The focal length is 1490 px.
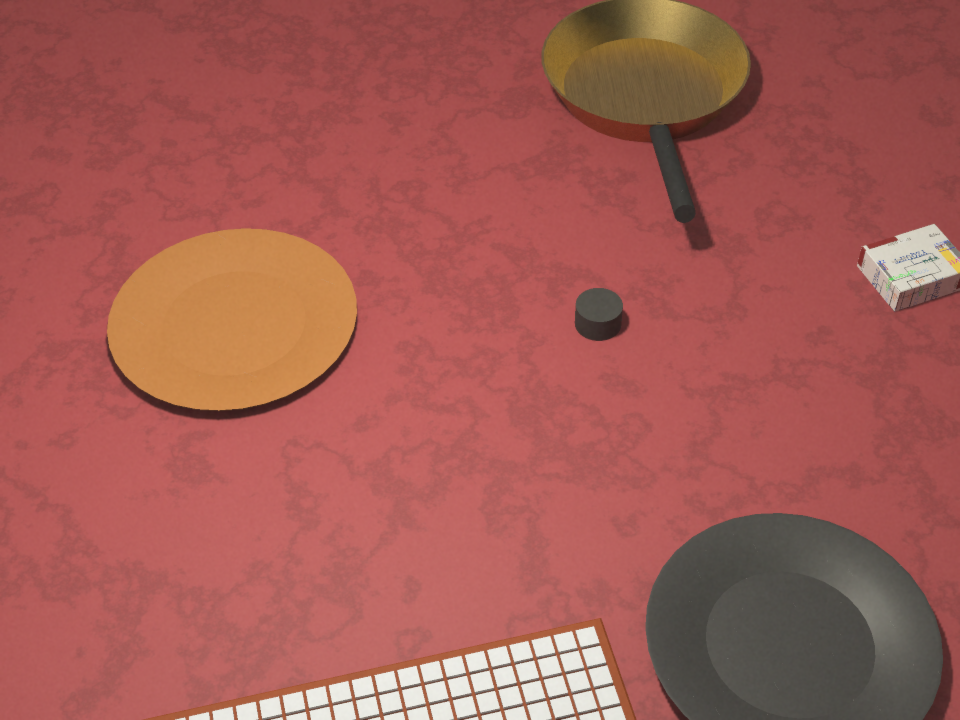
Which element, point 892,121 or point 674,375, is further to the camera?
point 892,121

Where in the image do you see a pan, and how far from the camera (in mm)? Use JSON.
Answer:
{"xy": [647, 75], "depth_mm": 1753}

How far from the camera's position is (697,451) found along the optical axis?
4.547 ft

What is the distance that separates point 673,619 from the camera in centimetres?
125.1

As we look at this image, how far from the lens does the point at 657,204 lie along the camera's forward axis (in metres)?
1.61

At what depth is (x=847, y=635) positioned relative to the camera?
4.099ft

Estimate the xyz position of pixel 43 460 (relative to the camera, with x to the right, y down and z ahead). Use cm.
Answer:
(-40.8, 9.4, 138.9)

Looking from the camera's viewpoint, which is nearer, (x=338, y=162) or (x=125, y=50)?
(x=338, y=162)

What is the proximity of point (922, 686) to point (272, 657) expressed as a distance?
53.5cm

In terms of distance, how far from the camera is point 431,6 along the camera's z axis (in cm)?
185.6

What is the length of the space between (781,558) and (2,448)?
72.6 centimetres

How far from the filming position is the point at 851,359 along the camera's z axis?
145.9 centimetres

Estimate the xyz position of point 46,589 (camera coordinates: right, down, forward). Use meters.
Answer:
(-0.378, 0.200, 1.295)

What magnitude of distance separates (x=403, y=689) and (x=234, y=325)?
1.492ft

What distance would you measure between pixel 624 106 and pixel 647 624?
69.9cm

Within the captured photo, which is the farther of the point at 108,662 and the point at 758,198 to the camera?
the point at 758,198

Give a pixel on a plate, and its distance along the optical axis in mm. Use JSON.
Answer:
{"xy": [791, 625], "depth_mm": 1256}

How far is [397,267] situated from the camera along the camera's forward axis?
61.10 inches

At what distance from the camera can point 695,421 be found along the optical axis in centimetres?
141.0
